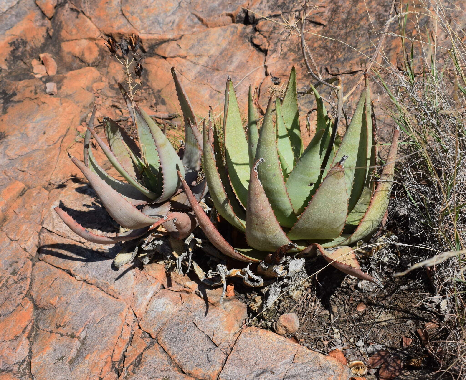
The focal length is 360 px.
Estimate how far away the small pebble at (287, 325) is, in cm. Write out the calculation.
Edge pixels: (273, 324), (299, 324)
Real size ≈ 13.6 cm
Size in the image = 299 - 273 = 26 px
Distance = focal length * real size / size in the image = 360 * 13.6 / 26 = 188.3 cm
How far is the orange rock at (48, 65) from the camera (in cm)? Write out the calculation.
Edge pixels: (44, 53), (54, 74)
Real size ≈ 25.3 cm
Size in the image = sqrt((54 - 44)^2 + (74 - 53)^2) = 23 px
Distance = focal length * real size / size in the image = 360 * 25.3 / 23 = 396.0 cm
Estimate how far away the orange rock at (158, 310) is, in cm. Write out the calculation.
Edge pixels: (177, 291), (146, 332)
Real size ≈ 29.5 cm
Size in the image = sqrt((177 - 146)^2 + (332 - 291)^2) = 51 px
Distance = focal length * real size / size in the image = 360 * 29.5 / 51 = 208.2 cm
